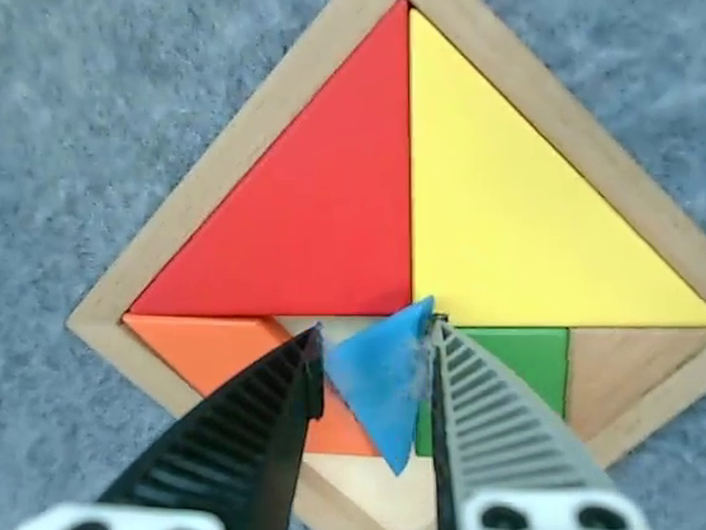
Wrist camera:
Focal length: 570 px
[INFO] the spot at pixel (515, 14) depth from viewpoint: 12 cm
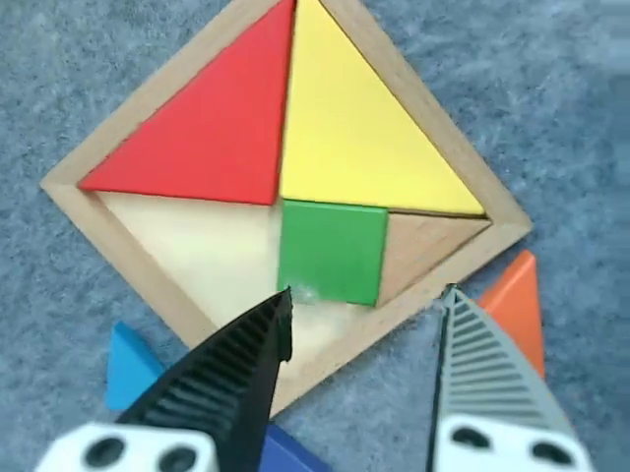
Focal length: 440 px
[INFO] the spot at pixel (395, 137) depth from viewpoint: 14 cm
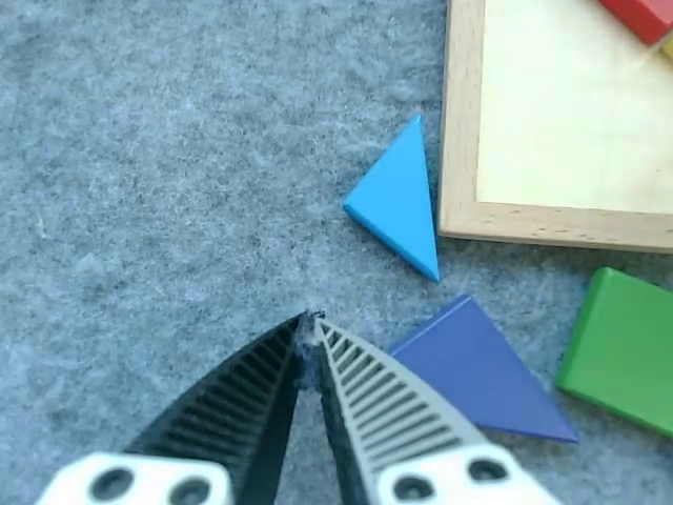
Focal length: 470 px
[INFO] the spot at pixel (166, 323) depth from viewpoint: 14 cm
